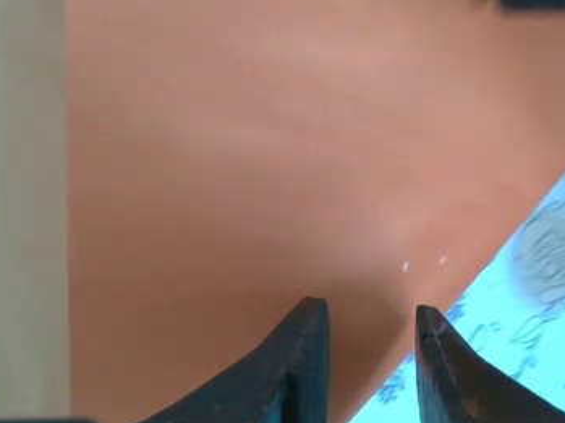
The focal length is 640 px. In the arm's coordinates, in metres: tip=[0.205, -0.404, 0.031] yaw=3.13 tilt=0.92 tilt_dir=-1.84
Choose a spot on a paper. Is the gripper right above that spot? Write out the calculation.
Paper: pixel (274, 88)
Spot straight below the gripper: (350, 307)
Error right in the image ≈ -0.020 m
Error up in the image ≈ 0.055 m
Image right, in the arm's axes = (cos(yaw), sin(yaw)) = (cos(3.13), sin(3.13)) = (-1.000, 0.012)
Image up, in the arm's axes = (-sin(yaw), cos(yaw)) = (-0.012, -1.000)
Move = error right · image right + error up · image up = -0.020 · (-1.000, 0.012) + 0.055 · (-0.012, -1.000) = (0.019, -0.055) m
Target = tip + move = (0.205, -0.404) + (0.019, -0.055) = (0.224, -0.459) m
Length of the move = √(0.019² + (-0.055)²) = 0.058 m
Lined up (within 0.02 m)? 0.058 ≥ 0.02, so no
